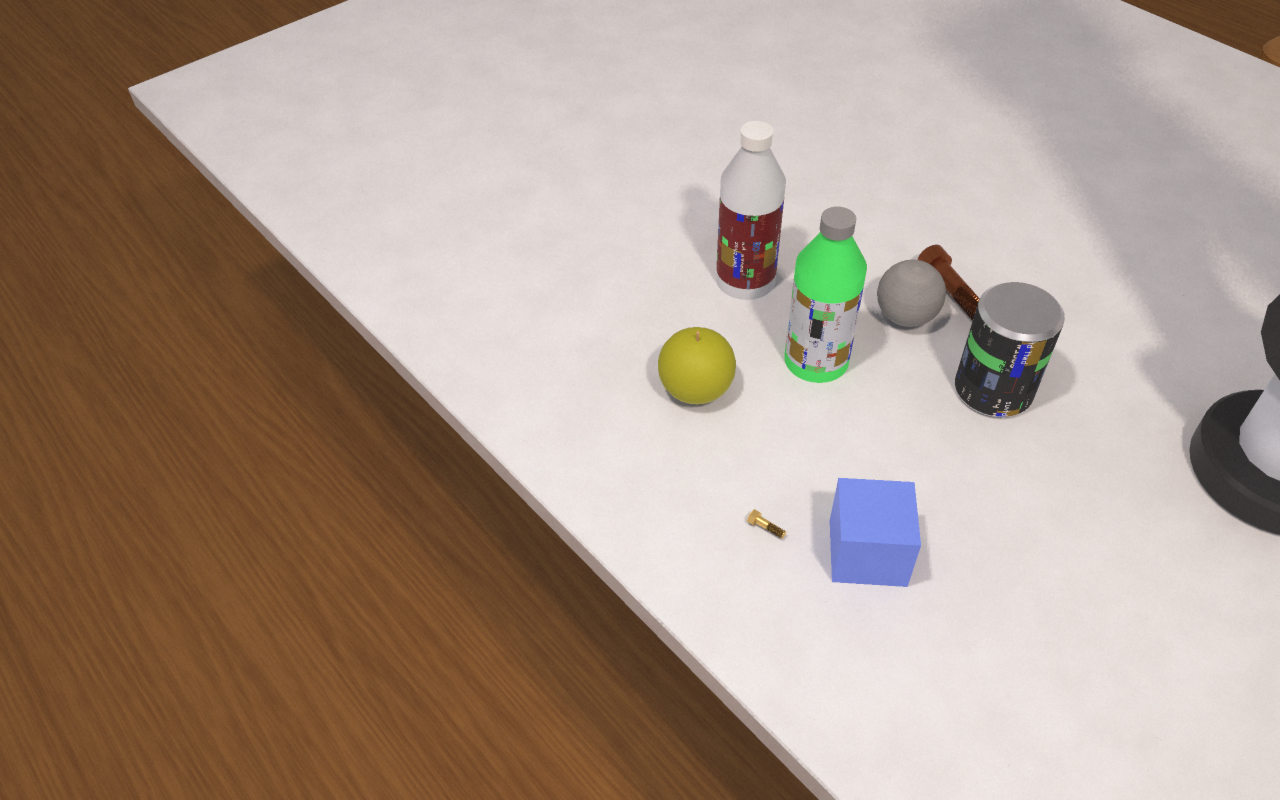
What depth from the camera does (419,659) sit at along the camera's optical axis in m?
1.54

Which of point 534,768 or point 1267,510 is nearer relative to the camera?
point 1267,510

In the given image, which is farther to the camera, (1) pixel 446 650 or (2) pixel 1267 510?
(1) pixel 446 650

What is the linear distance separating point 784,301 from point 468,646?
0.76 m

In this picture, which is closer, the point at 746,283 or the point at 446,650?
the point at 746,283

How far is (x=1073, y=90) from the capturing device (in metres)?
1.34

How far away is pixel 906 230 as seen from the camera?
1171mm

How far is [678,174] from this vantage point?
4.081ft

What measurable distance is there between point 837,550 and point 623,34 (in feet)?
2.88

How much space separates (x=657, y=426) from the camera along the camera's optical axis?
0.99 metres

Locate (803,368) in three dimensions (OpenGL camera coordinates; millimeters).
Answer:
(157, 30, -1018)

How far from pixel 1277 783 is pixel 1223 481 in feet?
0.83

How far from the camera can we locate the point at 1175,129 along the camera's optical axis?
128.4cm

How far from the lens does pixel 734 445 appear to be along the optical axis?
97.7 cm

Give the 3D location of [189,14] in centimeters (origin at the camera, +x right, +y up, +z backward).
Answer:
(-117.4, 100.4, -276.2)

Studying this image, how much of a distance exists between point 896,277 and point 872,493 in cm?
26.7

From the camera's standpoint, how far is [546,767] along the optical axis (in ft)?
4.71
